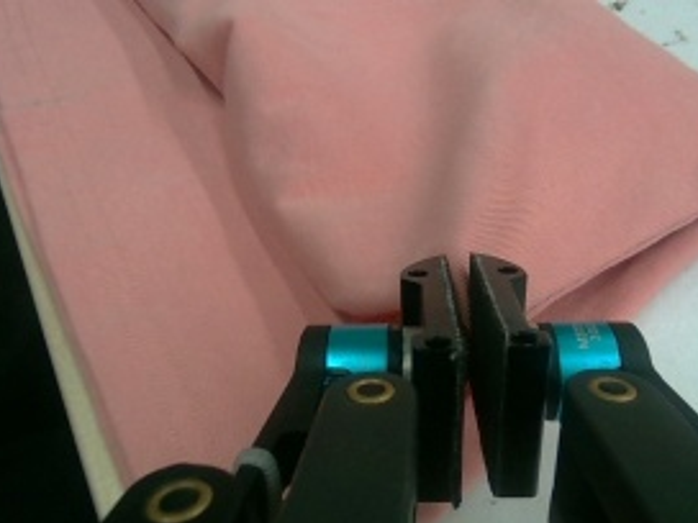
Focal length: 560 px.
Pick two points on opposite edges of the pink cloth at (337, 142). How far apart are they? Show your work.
Actual size ~ 20.8 cm
Edge pixels: (40, 253), (631, 33)
Size in pixels = sqrt((631 - 40)**2 + (253 - 33)**2) = 631 px
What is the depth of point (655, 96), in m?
0.182
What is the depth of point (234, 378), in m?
0.133
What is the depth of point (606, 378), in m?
0.074
